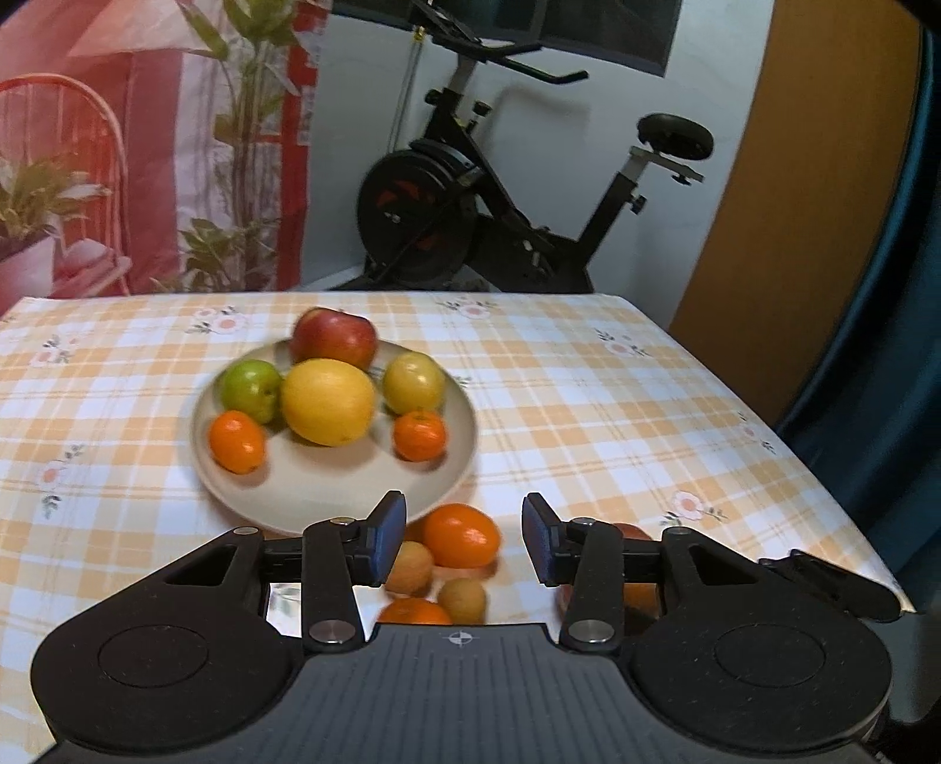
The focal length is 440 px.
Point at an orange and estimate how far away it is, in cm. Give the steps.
Pixel: (462, 535)
Opposite edges: (421, 536), (500, 536)
Span in the image = 500 - 421 = 79 px
True span ≈ 4.3 cm
Distance from the camera = focal length × true span / span in the image = 440 × 4.3 / 79 = 23.9 cm
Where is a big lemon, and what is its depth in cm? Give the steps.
Pixel: (328, 401)
Opposite edges: (325, 446), (331, 360)
Span in the image = √((331 - 325)² + (446 - 360)²) = 86 px
True span ≈ 5.5 cm
Distance from the camera = focal length × true span / span in the image = 440 × 5.5 / 86 = 28.1 cm
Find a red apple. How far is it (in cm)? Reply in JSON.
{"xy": [334, 339], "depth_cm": 29.9}
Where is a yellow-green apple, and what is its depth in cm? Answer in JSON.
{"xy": [413, 382], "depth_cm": 30.5}
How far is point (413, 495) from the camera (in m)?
0.269
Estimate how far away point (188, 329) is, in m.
0.371
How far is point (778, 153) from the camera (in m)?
0.527
